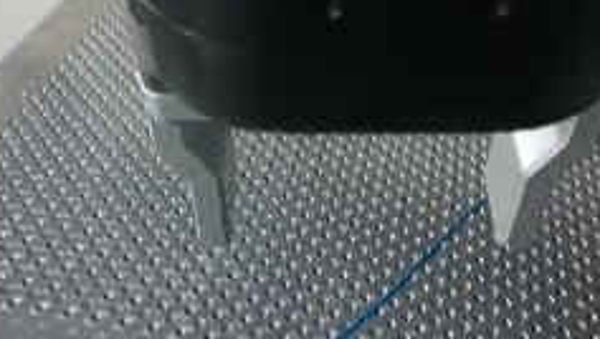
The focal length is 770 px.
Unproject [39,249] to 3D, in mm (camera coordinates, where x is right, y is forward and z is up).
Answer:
(-195, 575, -60)

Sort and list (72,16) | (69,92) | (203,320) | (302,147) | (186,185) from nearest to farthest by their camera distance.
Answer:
(203,320), (186,185), (302,147), (69,92), (72,16)

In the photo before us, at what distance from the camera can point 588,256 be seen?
595mm

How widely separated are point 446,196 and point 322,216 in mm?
110

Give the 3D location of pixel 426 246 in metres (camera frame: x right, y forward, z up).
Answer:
(0.099, 0.596, -0.060)

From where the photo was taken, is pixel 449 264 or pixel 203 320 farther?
pixel 449 264

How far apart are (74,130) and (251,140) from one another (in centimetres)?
15.9

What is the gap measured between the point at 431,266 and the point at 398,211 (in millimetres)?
65

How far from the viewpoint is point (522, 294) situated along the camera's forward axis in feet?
1.84

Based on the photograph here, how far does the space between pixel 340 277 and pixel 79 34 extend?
0.44 metres

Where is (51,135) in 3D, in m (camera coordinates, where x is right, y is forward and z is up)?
(-0.220, 0.688, 0.030)

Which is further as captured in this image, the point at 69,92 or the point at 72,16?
the point at 72,16

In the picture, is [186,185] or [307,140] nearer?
[186,185]

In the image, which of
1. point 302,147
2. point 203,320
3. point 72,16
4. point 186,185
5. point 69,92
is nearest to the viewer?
point 203,320

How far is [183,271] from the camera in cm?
56.2

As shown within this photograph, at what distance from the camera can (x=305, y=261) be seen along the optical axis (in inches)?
22.76

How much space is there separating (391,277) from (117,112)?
1.027 feet

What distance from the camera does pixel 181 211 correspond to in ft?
2.02

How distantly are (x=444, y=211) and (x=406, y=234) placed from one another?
45 mm

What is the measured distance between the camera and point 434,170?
67.4cm

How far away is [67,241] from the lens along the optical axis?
1.912 feet

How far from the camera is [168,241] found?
1.928 ft

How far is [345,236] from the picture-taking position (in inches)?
23.64
